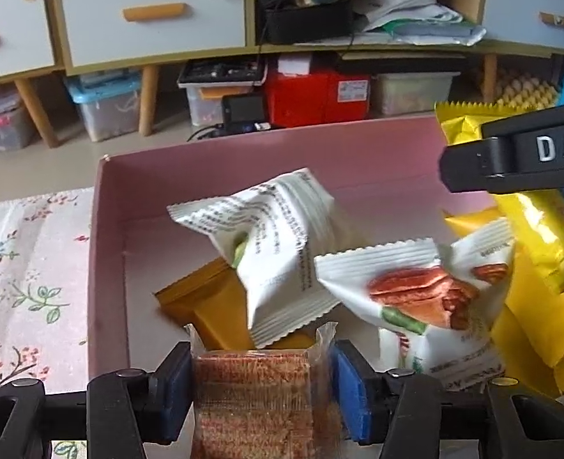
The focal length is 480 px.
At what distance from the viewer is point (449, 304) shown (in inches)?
5.53

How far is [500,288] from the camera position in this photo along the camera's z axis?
0.497 ft

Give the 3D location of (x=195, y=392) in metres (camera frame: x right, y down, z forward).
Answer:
(-0.025, 0.047, 0.130)

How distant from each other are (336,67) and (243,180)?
2.662ft

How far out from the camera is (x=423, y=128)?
289mm

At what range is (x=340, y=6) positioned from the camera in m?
0.904

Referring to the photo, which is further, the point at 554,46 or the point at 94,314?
the point at 554,46

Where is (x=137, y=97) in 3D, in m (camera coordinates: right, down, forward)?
(-0.319, -0.295, 1.000)

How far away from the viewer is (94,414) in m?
0.079

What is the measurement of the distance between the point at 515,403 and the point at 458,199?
0.221 meters

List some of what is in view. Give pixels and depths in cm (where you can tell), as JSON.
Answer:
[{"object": "yellow bag", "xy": [550, 237]}, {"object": "pink box", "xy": [110, 256]}, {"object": "clear-wrapped wafer pack", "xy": [253, 410]}, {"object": "orange packet", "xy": [199, 301], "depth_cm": 21.3}]

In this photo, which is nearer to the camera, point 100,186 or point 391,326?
point 391,326

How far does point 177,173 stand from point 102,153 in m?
0.814

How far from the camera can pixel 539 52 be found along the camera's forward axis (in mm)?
1046

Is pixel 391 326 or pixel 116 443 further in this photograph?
pixel 391 326

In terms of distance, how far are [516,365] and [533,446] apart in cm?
12.1

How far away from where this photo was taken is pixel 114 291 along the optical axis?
0.655 ft

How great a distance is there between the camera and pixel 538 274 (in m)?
0.180
